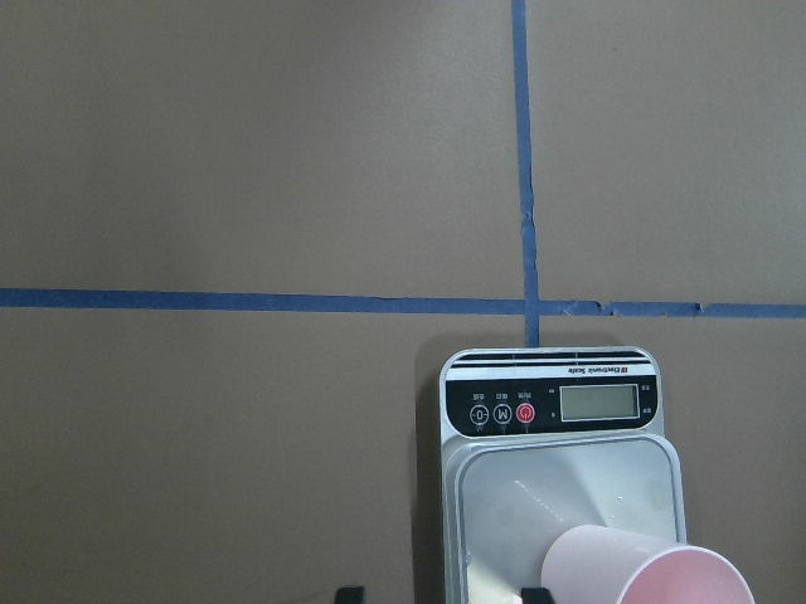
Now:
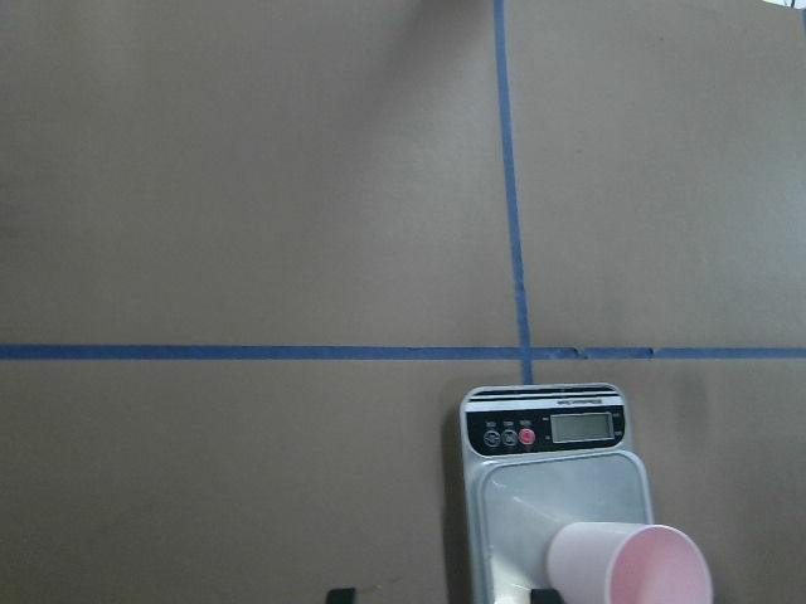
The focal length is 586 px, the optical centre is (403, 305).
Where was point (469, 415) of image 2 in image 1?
[450, 385]
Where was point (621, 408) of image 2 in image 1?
[653, 379]
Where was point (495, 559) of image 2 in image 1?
[473, 568]
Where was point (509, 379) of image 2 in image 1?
[508, 339]
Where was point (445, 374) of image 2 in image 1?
[424, 331]
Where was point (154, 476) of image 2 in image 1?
[45, 450]
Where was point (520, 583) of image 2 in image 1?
[504, 599]
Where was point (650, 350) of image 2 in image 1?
[696, 306]
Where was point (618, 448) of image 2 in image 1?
[646, 431]
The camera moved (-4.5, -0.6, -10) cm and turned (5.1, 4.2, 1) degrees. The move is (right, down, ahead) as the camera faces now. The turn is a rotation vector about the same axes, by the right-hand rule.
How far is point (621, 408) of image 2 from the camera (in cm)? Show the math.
In image 1: (653, 379)
Lens distortion: small
Without the rotation = (653, 379) rotated by (-5.1, -4.2, -1) degrees = (609, 426)
Parallax in y = 426 - 408 = 18 px
Pixels from centre = 426 - 305 = 121 px
Depth = (focal length × move down - pixels from centre × move ahead) / parallax = (586 × (-0.6) - 121 × (-10)) / 18 = (-351.6 - (-1210)) / 18 = 858.4 / 18 = 47.7 cm
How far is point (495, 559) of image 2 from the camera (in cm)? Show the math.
In image 1: (473, 568)
Lens distortion: small
Without the rotation = (473, 568) rotated by (-5.1, -4.2, -1) degrees = (437, 631)
Parallax in y = 631 - 559 = 72 px
Pixels from centre = 631 - 305 = 326 px
Depth = (focal length × move down - pixels from centre × move ahead) / parallax = (586 × (-0.6) - 326 × (-10)) / 72 = (-351.6 - (-3260)) / 72 = 2908.4 / 72 = 40.4 cm
